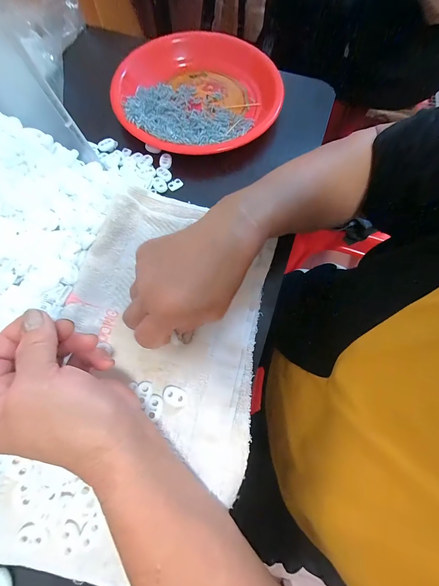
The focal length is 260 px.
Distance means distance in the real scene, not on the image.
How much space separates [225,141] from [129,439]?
0.34 metres

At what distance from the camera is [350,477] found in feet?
0.62

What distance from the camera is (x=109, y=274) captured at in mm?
281

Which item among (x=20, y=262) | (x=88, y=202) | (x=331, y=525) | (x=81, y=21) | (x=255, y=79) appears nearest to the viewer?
(x=331, y=525)

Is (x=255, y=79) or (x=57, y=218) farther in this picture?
(x=255, y=79)

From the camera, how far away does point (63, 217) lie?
272 millimetres

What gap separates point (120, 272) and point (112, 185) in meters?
0.10

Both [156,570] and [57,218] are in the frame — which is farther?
[57,218]

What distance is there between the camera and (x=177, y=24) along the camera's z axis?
0.63m

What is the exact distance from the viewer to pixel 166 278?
17.9 centimetres

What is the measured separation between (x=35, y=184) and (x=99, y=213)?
2.64 inches

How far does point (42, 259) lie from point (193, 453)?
23.4 centimetres

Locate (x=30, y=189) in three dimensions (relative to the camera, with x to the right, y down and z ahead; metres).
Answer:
(-0.195, -0.107, 0.267)

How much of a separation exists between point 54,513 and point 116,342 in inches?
5.50

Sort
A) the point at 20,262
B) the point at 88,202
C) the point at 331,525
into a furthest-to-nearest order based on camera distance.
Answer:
1. the point at 88,202
2. the point at 20,262
3. the point at 331,525

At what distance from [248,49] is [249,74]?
1.37 inches

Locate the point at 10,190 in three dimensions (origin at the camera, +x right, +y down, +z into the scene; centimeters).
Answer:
(-21.0, -10.3, 26.0)

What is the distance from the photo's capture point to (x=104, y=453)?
15.0 centimetres

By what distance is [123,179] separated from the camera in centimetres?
31.1

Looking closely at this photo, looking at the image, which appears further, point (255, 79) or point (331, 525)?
point (255, 79)

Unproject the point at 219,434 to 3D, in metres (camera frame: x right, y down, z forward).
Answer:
(0.000, 0.126, 0.230)

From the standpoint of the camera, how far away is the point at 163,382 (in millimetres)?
245

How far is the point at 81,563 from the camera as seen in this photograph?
0.651 feet
